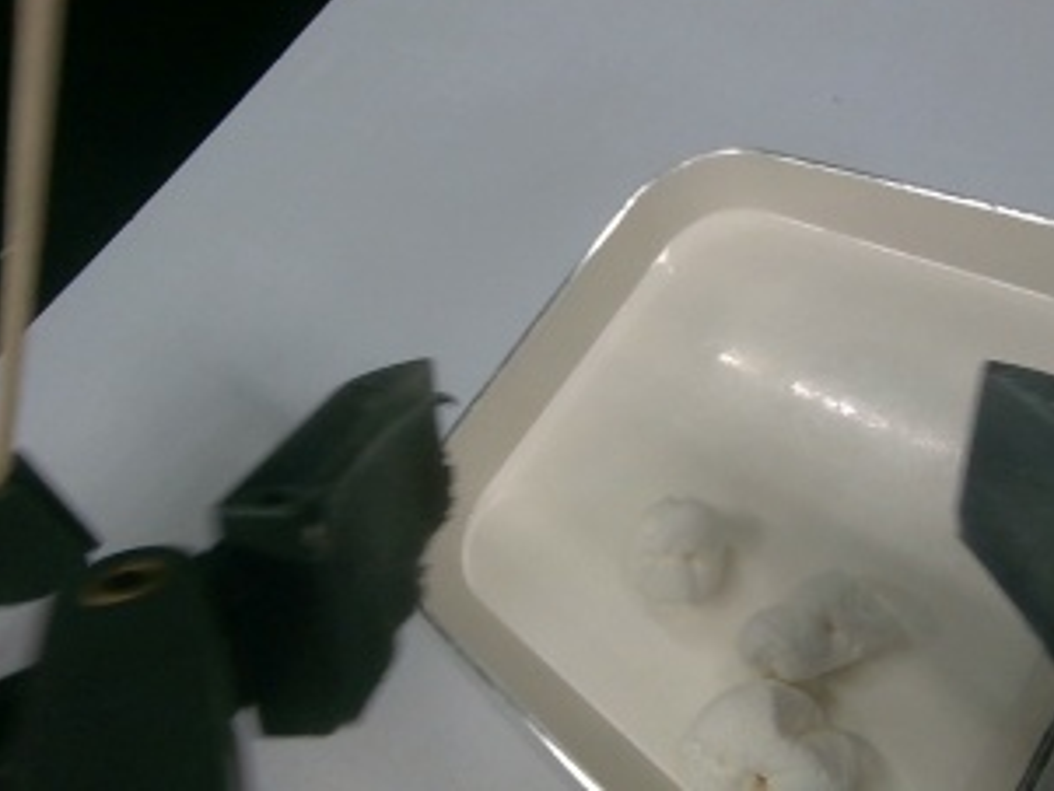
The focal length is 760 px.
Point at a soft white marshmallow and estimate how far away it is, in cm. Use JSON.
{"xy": [831, 624], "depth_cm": 15.6}
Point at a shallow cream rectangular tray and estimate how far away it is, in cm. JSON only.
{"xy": [737, 372], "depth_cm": 20.0}
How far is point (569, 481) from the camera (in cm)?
20.5
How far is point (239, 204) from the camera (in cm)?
37.3
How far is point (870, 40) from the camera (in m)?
0.24
